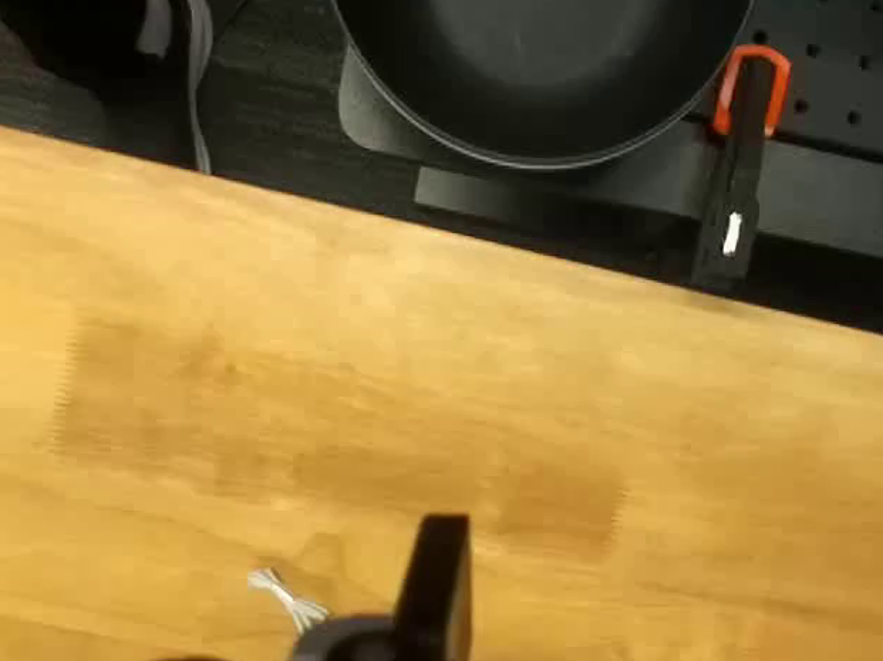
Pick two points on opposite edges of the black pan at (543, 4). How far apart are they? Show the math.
True size ~ 19.0 cm
Opposite edges: (346, 44), (734, 44)
Apparent size = 734 - 346 = 388 px
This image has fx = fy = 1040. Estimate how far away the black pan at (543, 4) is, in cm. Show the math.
Depth = focal length * true size / apparent size = 1040 * 19.0 / 388 = 50.9 cm
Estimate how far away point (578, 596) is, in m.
0.52
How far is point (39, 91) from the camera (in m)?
1.31
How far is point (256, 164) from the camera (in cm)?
133.9
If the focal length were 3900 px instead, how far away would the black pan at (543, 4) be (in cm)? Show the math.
Depth = focal length * true size / apparent size = 3900 * 19.0 / 388 = 191.0 cm
